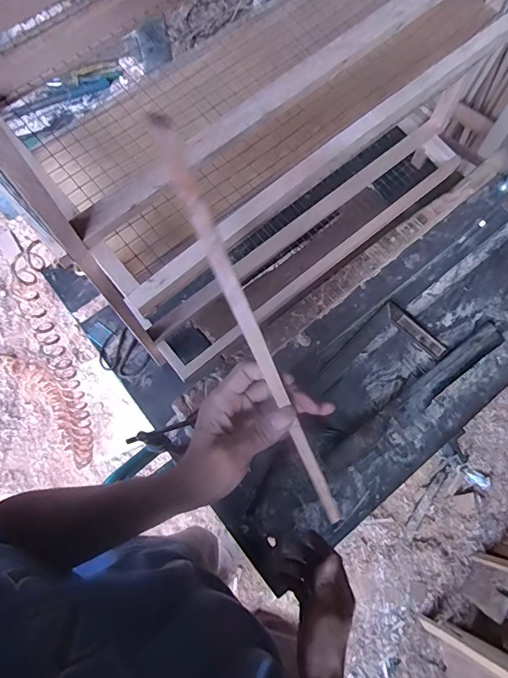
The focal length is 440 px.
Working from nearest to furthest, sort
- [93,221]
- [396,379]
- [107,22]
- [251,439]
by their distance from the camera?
[251,439], [93,221], [107,22], [396,379]

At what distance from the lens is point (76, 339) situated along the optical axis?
61.23 inches

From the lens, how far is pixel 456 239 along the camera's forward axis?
0.868 metres

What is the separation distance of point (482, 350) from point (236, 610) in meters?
0.581

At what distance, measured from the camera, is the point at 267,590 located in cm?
133.1

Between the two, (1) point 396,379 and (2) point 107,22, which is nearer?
(2) point 107,22

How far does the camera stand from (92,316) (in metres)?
0.836

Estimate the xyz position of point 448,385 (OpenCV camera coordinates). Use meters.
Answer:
(0.340, 0.082, 0.766)

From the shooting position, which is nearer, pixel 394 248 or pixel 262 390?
pixel 262 390

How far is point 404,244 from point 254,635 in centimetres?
66.9

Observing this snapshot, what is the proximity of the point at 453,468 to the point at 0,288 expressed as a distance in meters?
1.732

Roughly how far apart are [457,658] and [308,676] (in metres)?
1.069

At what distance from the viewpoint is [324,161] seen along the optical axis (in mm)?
434

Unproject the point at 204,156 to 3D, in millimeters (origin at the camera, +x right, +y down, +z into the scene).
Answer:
(-47, -172, 413)

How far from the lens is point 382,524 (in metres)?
1.355

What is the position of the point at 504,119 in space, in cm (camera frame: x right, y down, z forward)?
(81.8, -71.7, 143.6)

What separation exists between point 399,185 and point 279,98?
0.490m

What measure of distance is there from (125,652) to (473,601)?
134.1 centimetres

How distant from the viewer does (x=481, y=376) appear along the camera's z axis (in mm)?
773

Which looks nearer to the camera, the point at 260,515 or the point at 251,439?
the point at 251,439

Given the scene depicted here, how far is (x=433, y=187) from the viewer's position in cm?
83.3

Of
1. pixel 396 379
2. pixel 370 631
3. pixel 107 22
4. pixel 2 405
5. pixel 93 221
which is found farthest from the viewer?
pixel 2 405

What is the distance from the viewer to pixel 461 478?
1407 millimetres
